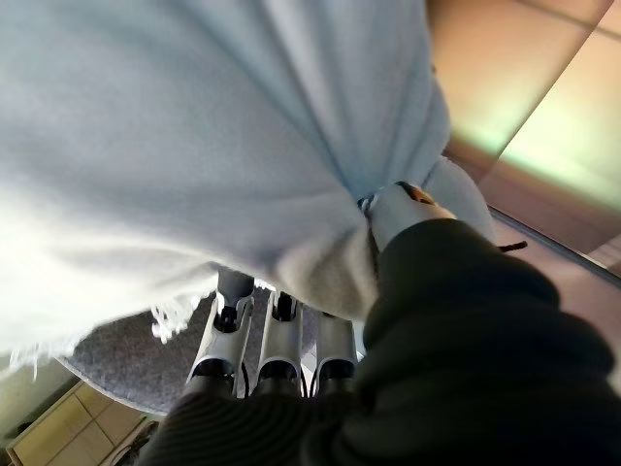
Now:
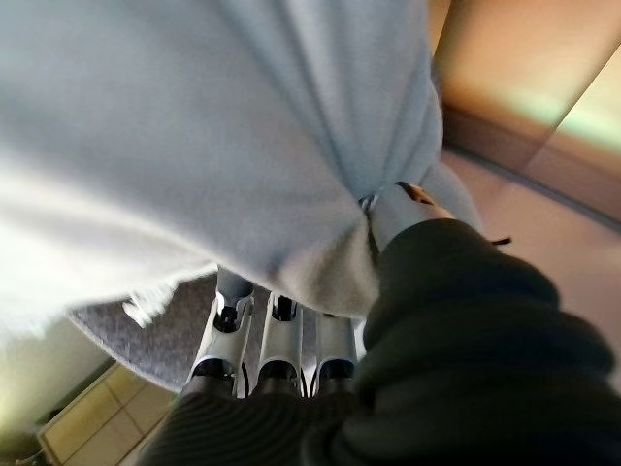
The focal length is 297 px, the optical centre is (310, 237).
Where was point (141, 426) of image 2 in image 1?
[112, 437]
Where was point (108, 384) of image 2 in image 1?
[78, 398]
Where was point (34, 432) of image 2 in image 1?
[3, 446]
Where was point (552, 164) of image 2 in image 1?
[497, 188]
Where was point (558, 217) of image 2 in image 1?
[501, 236]
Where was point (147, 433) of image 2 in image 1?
[118, 444]
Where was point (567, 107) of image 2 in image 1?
[507, 140]
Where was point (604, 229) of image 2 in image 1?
[542, 247]
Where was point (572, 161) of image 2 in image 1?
[514, 186]
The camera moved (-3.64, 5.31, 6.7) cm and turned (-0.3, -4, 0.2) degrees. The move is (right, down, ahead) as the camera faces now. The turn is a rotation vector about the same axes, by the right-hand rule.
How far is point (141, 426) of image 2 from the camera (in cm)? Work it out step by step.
In image 1: (112, 437)
Lens distortion: small
With the camera's turn undone = (112, 437) rotated by (0.3, 4, -0.2) degrees = (142, 427)
Shift in x = 142 − 141 = 1 px, too small to triangulate
Depth by eye ≈ 114.2 cm
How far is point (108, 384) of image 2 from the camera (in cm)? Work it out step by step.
In image 1: (78, 398)
Lens distortion: small
With the camera's turn undone = (78, 398) rotated by (0.3, 4, -0.2) degrees = (111, 389)
Shift in y = 389 − 384 = 5 px, too small to triangulate
Depth by eye ≈ 122.7 cm
